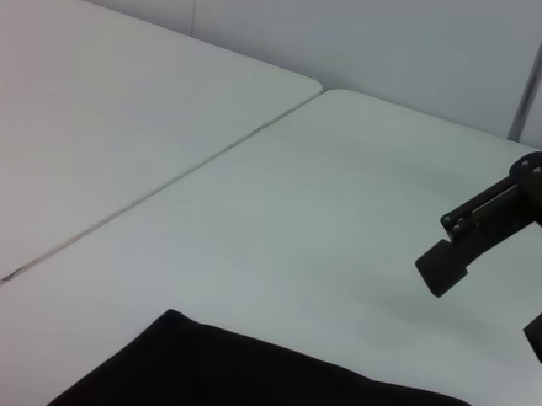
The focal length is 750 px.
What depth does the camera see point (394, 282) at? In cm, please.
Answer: The distance from the camera to point (394, 282) is 47.8 centimeters.
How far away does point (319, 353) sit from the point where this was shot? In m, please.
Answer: Seen from the camera, point (319, 353) lies at a depth of 0.404 meters.
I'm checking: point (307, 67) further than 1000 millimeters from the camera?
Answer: Nope
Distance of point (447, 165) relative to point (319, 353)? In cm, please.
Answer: The vector from point (319, 353) to point (447, 165) has a length of 30.6 centimeters.
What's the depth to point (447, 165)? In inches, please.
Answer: The estimated depth of point (447, 165) from the camera is 25.8 inches.
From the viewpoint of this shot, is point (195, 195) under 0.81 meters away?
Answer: Yep
